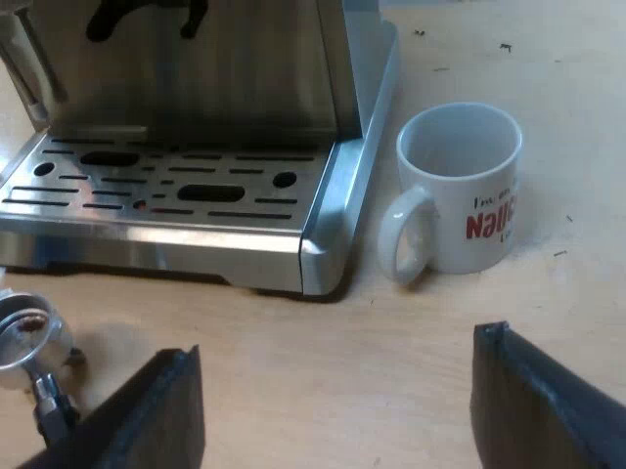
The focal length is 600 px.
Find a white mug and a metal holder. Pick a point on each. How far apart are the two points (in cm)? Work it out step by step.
White mug: pixel (460, 191), depth ≈ 38.2 cm
Metal holder: pixel (29, 342), depth ≈ 41.0 cm
Offset across the image ≈ 30.4 cm
Depth offset = 41.0 − 38.2 = 2.8 cm
Distance = √(offset across the image² + depth offset²) = √(30.4² + 2.8²) = 30.5 cm
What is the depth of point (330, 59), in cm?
44.3
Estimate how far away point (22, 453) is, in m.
0.40
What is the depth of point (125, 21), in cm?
45.9
